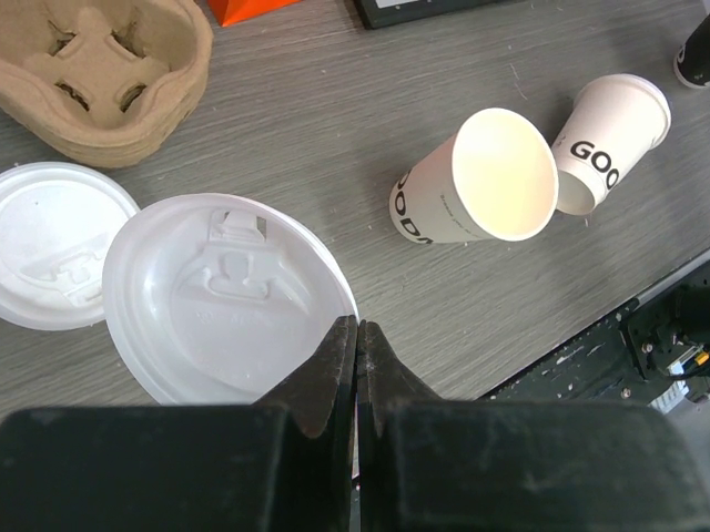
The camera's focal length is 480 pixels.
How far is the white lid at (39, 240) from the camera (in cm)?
25.7
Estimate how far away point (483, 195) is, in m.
0.304
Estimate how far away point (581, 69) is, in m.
0.518
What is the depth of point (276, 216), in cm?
14.8
